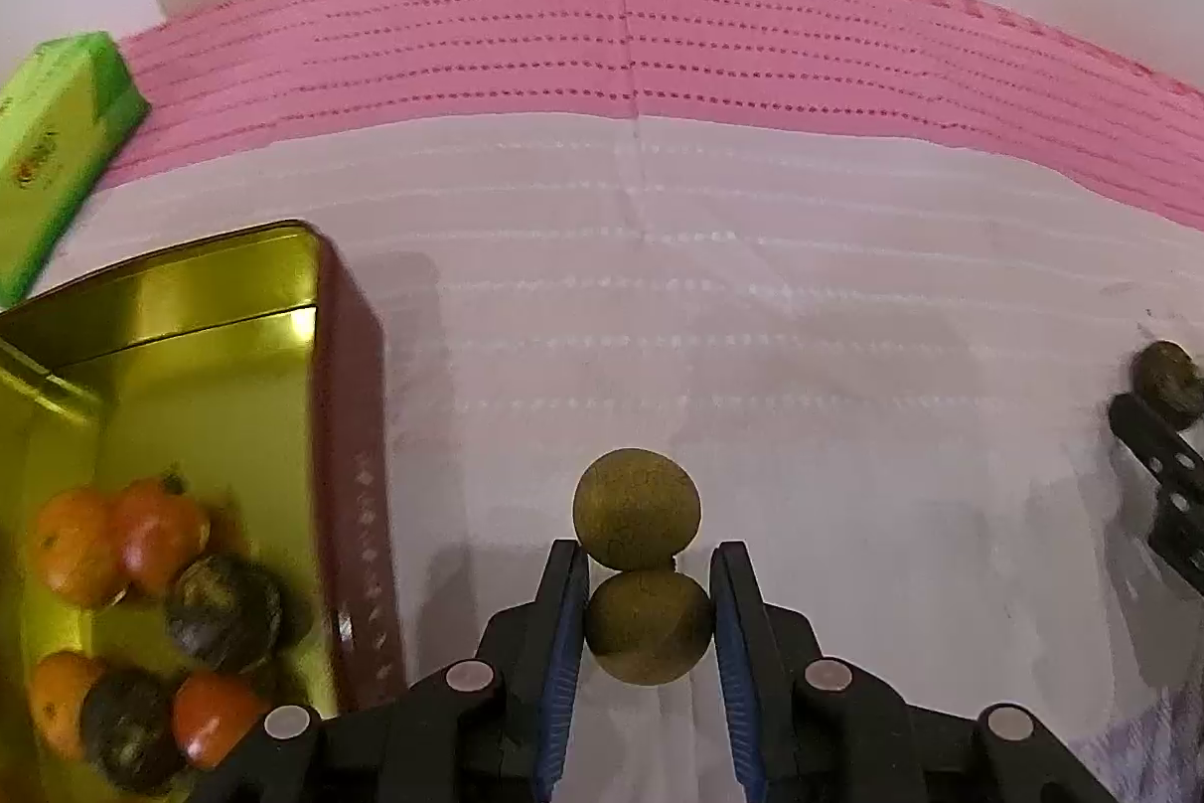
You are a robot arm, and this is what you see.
**Question:** With respect to the gold tray near column 226, row 362, is the brown round fruit near column 635, row 506 on the right or the left as seen in the photo?
**Answer:** Right.

**Question:** If the robot picked up the tomato near column 216, row 708 and set it down at the gold tray near column 226, row 362, would the object move farther from the camera or closer to the camera?
**Answer:** Farther.

**Question:** What horizontal direction, left or right, takes the tomato near column 216, row 708 to the brown round fruit near column 635, row 506 in this picture?
**Answer:** Right.

**Question:** To get the brown round fruit near column 635, row 506 onto the tomato near column 216, row 708, is the required image direction down or up?
**Answer:** Down.

**Question:** For reaching the tomato near column 216, row 708, does the gold tray near column 226, row 362 go up or down in the picture?
**Answer:** Down.

**Question:** Check this for me: is the brown round fruit near column 635, row 506 wider than 6 centimeters?
**Answer:** No.

